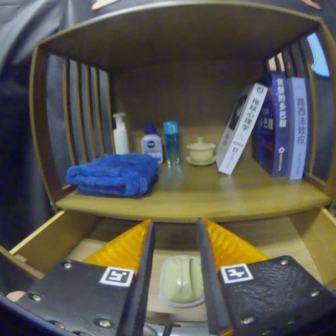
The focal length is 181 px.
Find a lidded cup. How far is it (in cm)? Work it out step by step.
Location: (200, 151)
Opposite edges: (187, 151), (214, 151)
Size in pixels = 214 - 187 = 27 px
Physical size: about 7.4 cm
Distance from the camera = focal length * physical size / size in pixels = 181 * 7.4 / 27 = 49.6 cm
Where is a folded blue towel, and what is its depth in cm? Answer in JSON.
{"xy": [113, 174], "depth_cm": 32.8}
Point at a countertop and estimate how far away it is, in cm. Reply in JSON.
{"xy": [205, 195], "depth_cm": 33.2}
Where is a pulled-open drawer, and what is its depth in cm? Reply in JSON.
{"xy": [49, 244], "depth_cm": 24.0}
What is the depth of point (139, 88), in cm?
56.5
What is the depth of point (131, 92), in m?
0.57
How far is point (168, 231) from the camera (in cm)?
39.2
